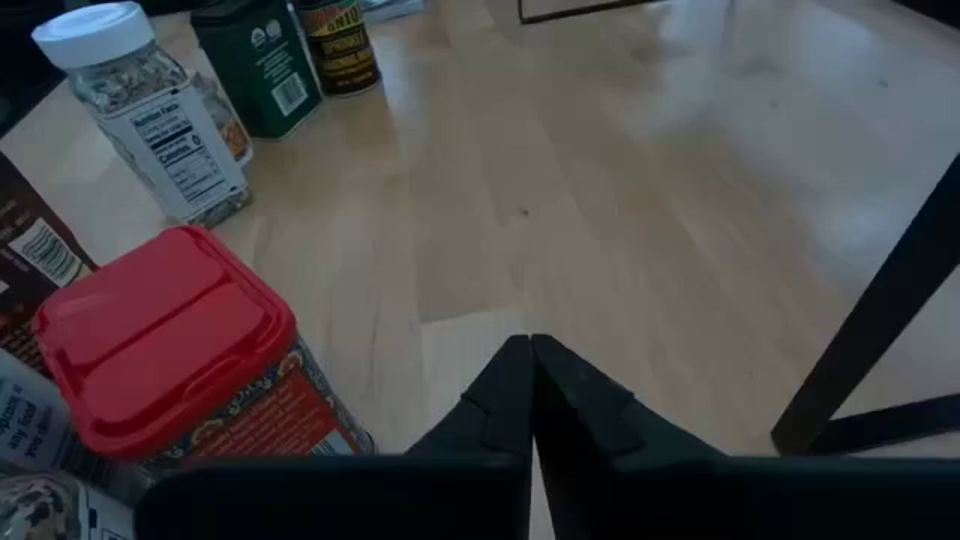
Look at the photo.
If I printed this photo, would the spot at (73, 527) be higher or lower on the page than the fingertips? lower
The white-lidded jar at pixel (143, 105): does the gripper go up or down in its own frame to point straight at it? up
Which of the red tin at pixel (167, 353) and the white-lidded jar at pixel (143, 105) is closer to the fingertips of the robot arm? red tin
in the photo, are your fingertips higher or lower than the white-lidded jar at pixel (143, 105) lower
